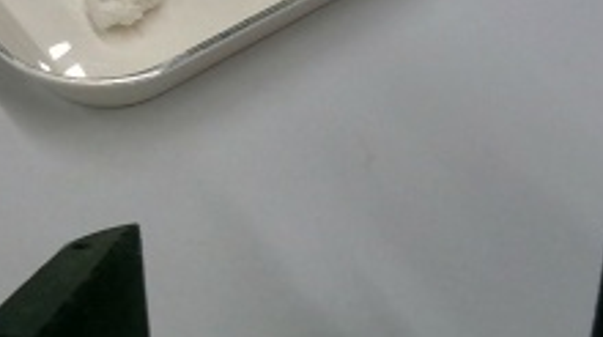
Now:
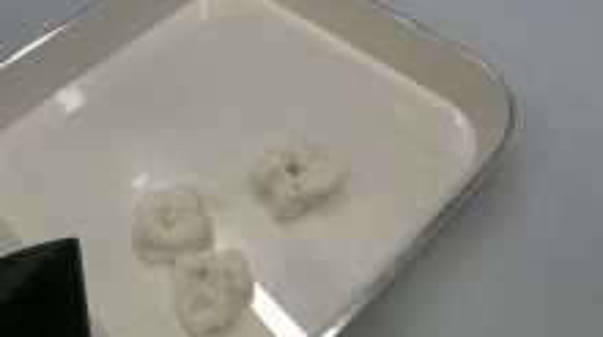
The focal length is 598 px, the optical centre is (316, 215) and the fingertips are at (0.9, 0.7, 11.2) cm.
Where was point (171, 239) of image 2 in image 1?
out of view
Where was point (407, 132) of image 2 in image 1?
out of view
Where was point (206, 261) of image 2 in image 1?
out of view
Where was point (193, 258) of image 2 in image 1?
out of view
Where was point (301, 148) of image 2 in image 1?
out of view
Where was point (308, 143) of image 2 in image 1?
out of view
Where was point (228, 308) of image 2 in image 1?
[136, 7]
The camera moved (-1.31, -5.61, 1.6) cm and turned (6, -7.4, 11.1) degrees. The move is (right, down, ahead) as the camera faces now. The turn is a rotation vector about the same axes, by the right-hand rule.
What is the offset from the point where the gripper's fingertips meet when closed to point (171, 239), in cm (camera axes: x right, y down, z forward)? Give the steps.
Match in image 1: out of view, so can't triangulate
Depth by eye ≈ 16.9 cm
Right of the camera = (x − centre x) × depth / focal length = (171 − 316) × 16.9 / 598 = -4.1 cm
Down from the camera = (y − centre y) × depth / focal length = (239 − 215) × 16.9 / 598 = 0.7 cm
Offset = (right, down, depth) − fingertips = (-4.1, 0.7, 16.9) − (0.9, 0.7, 11.2) = (-5.0, 0.0, 5.7) cm
Between the fingers? no
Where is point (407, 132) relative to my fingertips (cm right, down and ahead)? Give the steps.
Match in image 1: out of view, so can't triangulate
Depth by eye ≈ 19.7 cm
Right of the camera = (x − centre x) × depth / focal length = (407 − 316) × 19.7 / 598 = 3.0 cm
Down from the camera = (y − centre y) × depth / focal length = (132 − 215) × 19.7 / 598 = -2.7 cm
Offset = (right, down, depth) − fingertips = (3.0, -2.7, 19.7) − (0.9, 0.7, 11.2) = (2.1, -3.4, 8.5) cm
Between the fingers? no
